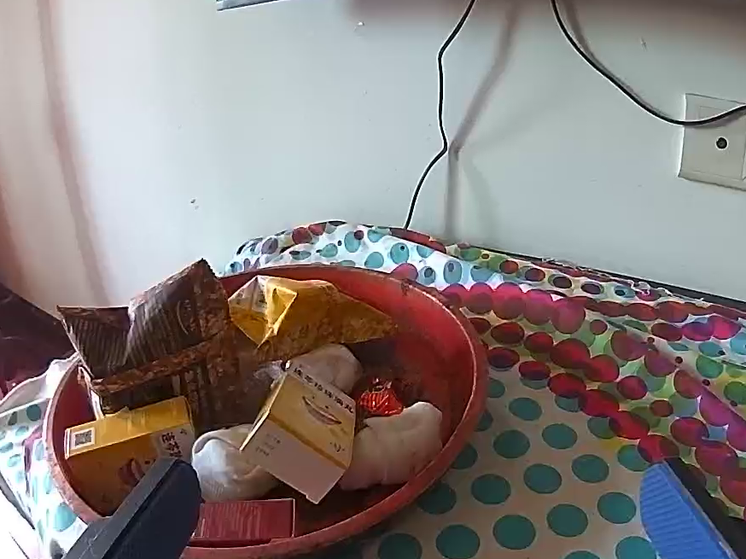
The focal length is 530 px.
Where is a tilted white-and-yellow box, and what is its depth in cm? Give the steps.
Location: (307, 427)
Edge pixels: (264, 404), (349, 461)
Apparent size = √((349 - 264)² + (461 - 404)²) = 102 px
Actual size ≈ 5.2 cm
Distance = focal length × actual size / apparent size = 530 × 5.2 / 102 = 27.0 cm
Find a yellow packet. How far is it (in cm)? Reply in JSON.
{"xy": [311, 311], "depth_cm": 37.1}
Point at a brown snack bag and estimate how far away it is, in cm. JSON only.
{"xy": [166, 328], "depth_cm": 30.1}
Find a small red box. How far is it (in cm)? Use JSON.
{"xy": [243, 521], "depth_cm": 24.7}
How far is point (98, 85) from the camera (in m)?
0.844
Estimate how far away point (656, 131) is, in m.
0.457
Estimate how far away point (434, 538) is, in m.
0.273
